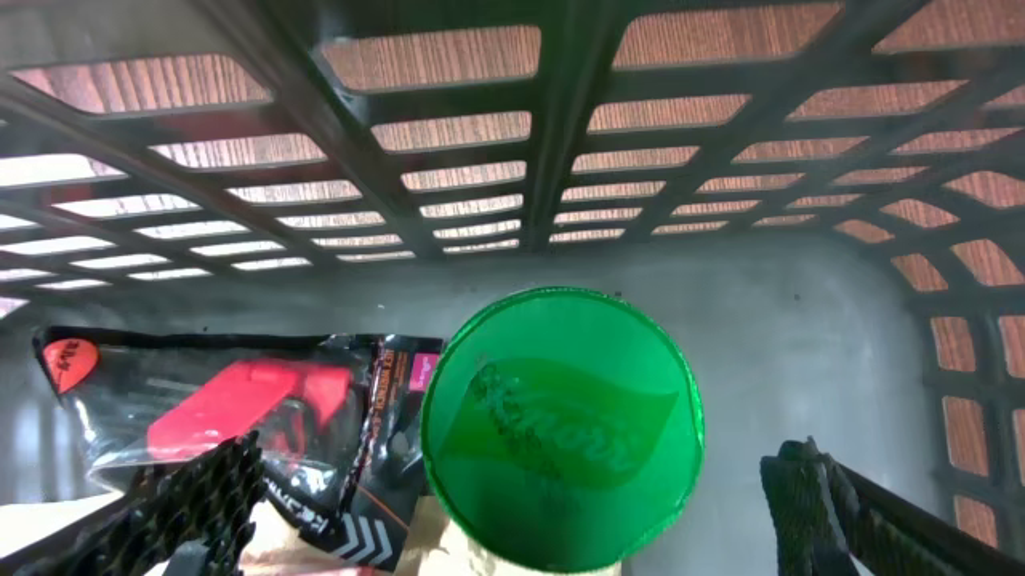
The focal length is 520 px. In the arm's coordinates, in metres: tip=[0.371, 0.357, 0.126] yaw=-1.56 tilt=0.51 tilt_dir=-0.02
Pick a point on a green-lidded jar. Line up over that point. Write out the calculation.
Green-lidded jar: pixel (564, 434)
Where the gripper would land: (507, 443)
Offset right in the picture ≈ 0.013 m
Offset up in the picture ≈ 0.003 m
Picture right, in the arm's axes = (cos(yaw), sin(yaw)) = (cos(-1.56), sin(-1.56)) = (0.011, -1.000)
Picture up, in the arm's axes = (-sin(yaw), cos(yaw)) = (1.000, 0.011)
Move = offset right × picture right + offset up × picture up = 0.013 × (0.011, -1.000) + 0.003 × (1.000, 0.011) = (0.003, -0.013) m
New position = tip + move = (0.371, 0.357) + (0.003, -0.013) = (0.374, 0.344) m
Distance to move = √(0.003² + (-0.013)²) = 0.013 m
Lined up already (within 0.02 m)? 0.013 < 0.02, so yes
